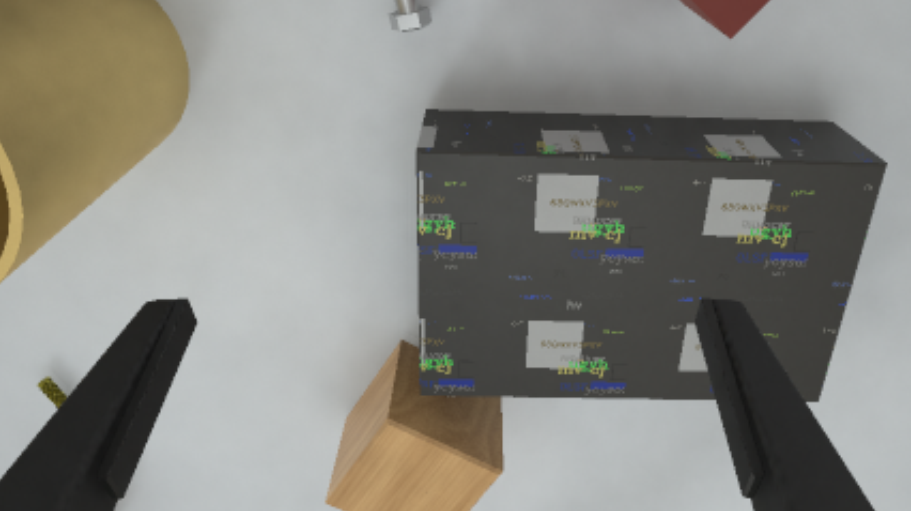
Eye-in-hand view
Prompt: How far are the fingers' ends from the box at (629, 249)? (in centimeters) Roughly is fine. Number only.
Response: 12

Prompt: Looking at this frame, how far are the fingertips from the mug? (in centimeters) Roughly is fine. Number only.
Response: 12

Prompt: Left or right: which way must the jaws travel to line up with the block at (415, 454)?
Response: left

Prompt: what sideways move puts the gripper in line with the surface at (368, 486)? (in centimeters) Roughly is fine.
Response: left by 4

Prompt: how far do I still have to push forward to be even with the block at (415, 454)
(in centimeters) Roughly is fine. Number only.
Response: 6

